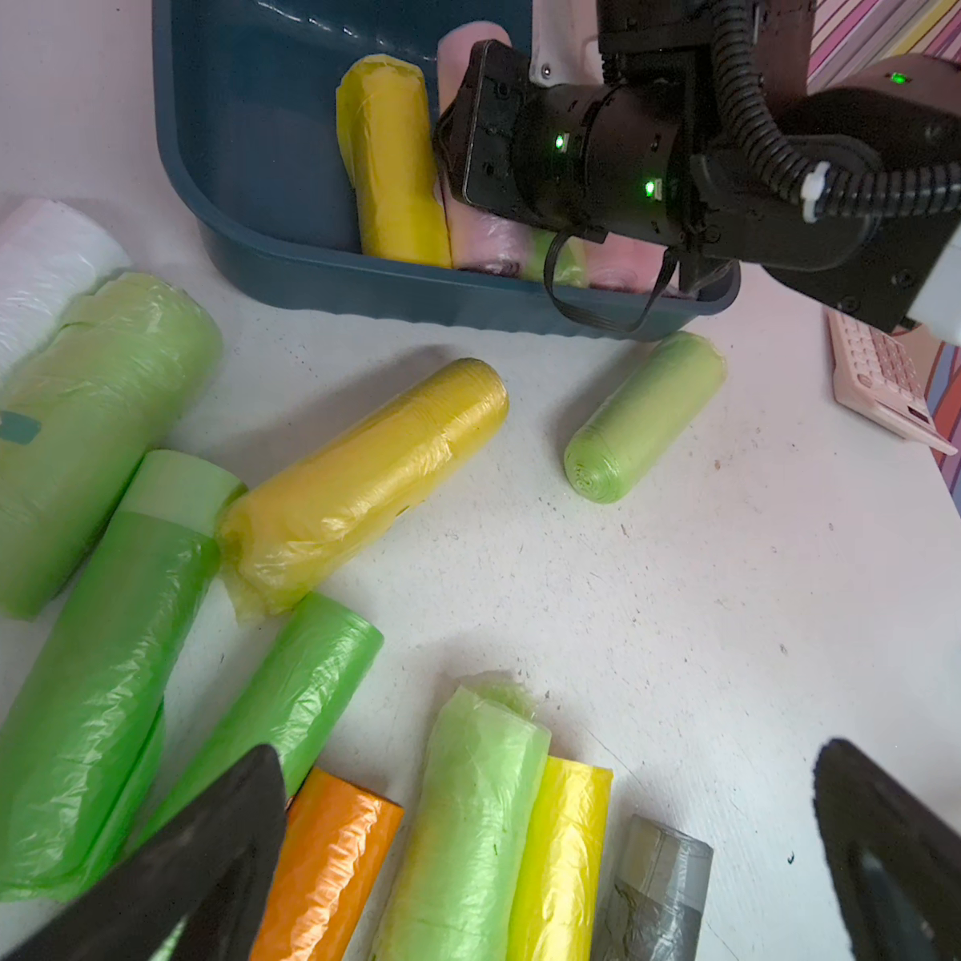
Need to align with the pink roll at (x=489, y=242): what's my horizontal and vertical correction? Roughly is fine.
1 inch to the left, then 2 inches up.

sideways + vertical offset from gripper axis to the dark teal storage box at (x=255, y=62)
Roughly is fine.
It's 7 inches to the left and 6 inches up in the gripper's frame.

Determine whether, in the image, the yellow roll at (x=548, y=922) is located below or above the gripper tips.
The yellow roll at (x=548, y=922) appears below the gripper tips in the image.

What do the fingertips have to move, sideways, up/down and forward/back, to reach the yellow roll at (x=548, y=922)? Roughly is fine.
0 inches to the right, then 7 inches down, then 2 inches forward.

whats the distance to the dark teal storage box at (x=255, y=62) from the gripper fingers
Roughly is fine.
Approx. 17 inches.

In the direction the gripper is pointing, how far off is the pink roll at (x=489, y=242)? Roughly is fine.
Approx. 11 inches.

